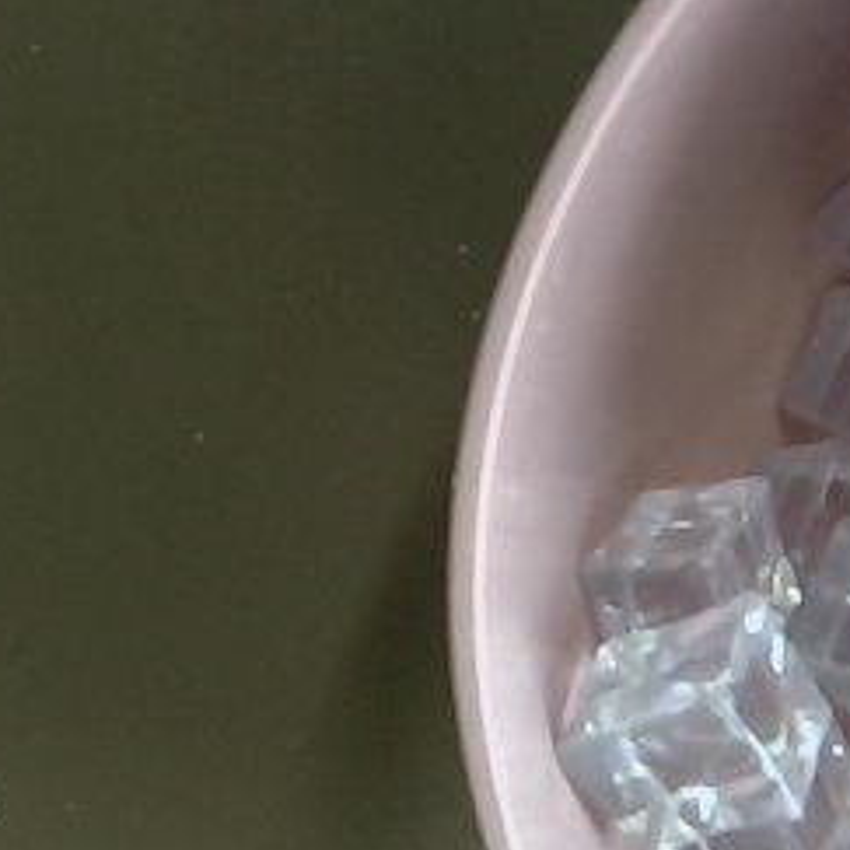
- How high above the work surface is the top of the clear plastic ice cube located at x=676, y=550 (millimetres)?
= 58
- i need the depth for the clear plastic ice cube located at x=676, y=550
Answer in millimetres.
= 208
